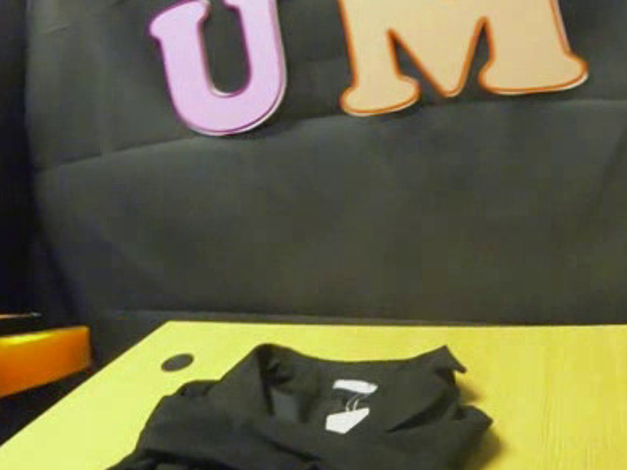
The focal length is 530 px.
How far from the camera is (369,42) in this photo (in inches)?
28.72

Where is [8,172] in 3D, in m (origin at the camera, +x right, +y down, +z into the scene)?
(-0.696, -0.195, 1.064)

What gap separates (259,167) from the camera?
2.833 ft

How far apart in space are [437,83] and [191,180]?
0.460 meters

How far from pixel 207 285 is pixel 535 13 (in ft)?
2.425

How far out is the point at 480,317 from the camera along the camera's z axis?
0.746m

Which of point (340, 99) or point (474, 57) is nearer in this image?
point (474, 57)

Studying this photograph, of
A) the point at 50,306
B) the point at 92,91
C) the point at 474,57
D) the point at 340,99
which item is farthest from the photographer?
the point at 50,306

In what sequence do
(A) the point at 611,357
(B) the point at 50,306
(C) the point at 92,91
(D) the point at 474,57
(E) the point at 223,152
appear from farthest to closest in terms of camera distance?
1. (B) the point at 50,306
2. (C) the point at 92,91
3. (E) the point at 223,152
4. (D) the point at 474,57
5. (A) the point at 611,357

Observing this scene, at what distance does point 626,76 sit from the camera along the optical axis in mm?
586

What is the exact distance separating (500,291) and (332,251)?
0.268 metres

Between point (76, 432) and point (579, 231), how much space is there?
723 millimetres

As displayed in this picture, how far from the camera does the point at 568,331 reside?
593 mm

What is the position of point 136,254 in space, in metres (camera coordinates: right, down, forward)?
(-0.356, 0.031, 1.034)

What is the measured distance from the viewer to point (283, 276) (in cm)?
88.8

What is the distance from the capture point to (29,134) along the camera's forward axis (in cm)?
110.9

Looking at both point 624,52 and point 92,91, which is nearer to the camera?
point 624,52

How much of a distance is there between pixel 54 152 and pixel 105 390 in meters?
0.664

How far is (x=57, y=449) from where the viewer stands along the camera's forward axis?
1.776 feet

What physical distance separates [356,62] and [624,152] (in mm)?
399

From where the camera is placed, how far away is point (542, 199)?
26.49 inches

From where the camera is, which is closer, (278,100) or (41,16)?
(278,100)

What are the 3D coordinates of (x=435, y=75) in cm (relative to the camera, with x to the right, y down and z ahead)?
(15.8, -25.8, 70.1)
